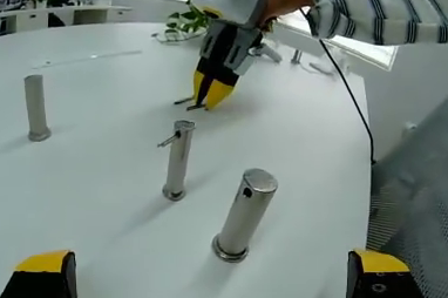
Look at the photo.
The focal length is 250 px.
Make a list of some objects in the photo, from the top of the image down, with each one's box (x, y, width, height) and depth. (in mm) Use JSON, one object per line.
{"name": "silver metal cylinder", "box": [25, 74, 25, 67], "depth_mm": 185}
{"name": "silver metal cylinder", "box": [159, 120, 36, 81], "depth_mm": 189}
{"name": "silver metal cylinder", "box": [212, 169, 66, 94], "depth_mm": 123}

